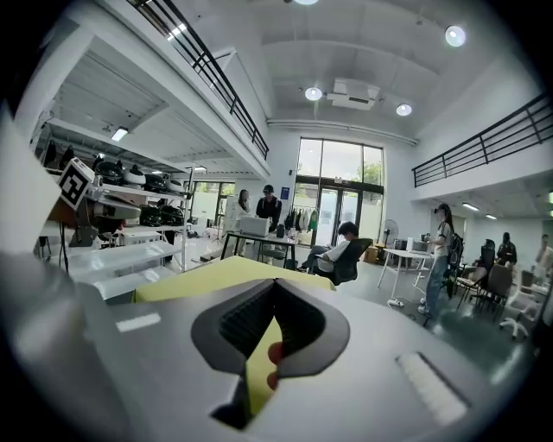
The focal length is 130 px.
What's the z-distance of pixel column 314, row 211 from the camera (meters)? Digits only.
4.35

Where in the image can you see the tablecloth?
column 207, row 274

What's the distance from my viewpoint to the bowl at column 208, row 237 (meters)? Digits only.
No bowl in this image

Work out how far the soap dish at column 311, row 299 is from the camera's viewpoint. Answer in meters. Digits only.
No soap dish visible

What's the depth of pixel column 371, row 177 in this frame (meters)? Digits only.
4.14

